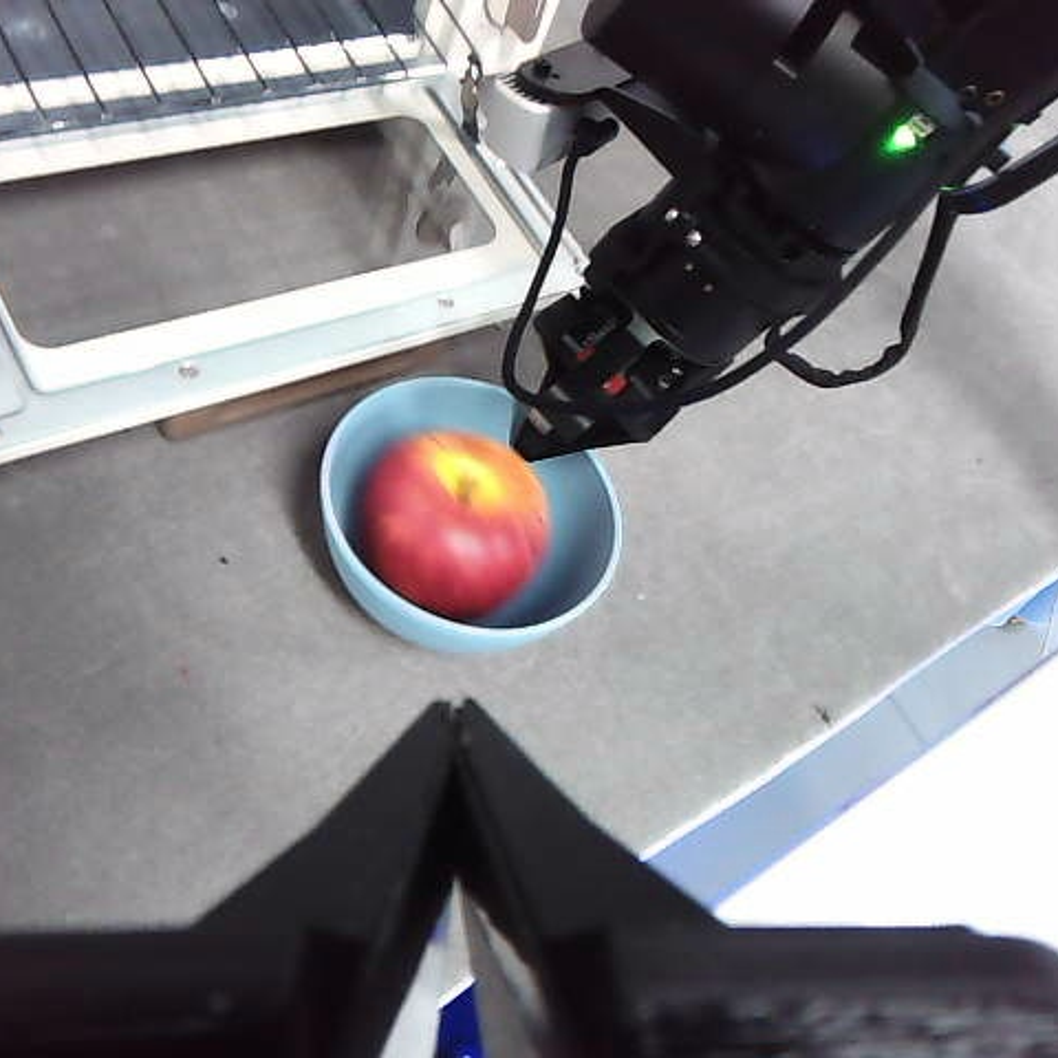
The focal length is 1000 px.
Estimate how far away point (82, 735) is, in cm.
36.0
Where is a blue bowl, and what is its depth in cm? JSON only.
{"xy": [585, 519], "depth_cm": 40.9}
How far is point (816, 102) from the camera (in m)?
0.27
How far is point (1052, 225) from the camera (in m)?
0.68
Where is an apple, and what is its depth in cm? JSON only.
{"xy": [452, 501], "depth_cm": 37.1}
